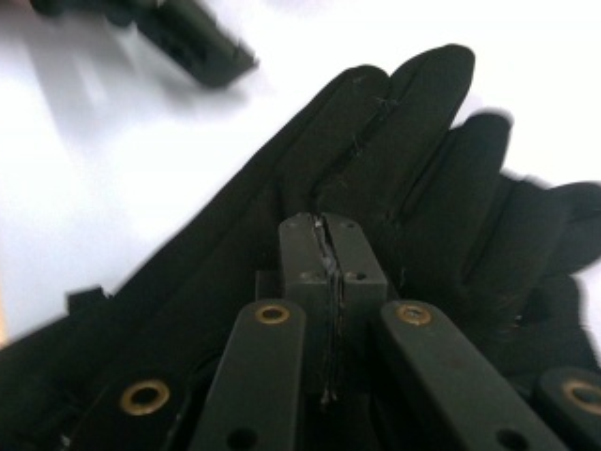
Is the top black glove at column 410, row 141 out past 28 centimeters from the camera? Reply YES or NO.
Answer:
NO
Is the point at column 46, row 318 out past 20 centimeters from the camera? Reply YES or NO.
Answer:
NO
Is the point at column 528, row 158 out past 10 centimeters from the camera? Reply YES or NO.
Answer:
YES
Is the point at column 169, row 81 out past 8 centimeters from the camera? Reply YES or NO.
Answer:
YES
